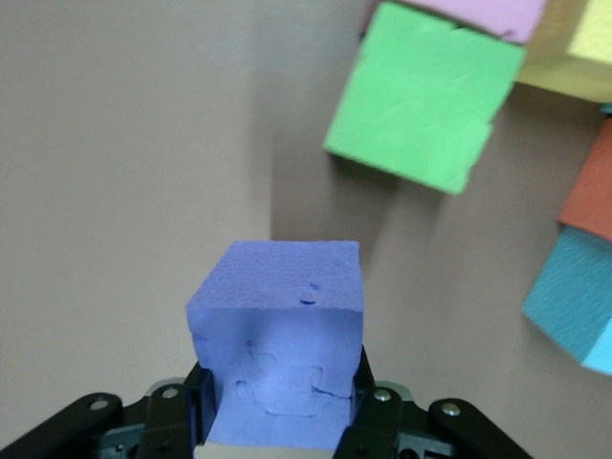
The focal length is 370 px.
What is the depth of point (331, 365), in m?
0.124
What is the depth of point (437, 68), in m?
0.145
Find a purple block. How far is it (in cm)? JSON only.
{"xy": [277, 316], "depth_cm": 11.8}
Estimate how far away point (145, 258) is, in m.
0.233
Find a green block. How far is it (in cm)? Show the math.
Position in the image: (425, 95)
Edges: (394, 174), (453, 23)
Size in pixels = √((453 − 394)² + (174 − 23)²) = 162 px
Physical size ≈ 6.1 cm
Depth = focal length × physical size / size in pixels = 370 × 6.1 / 162 = 13.9 cm
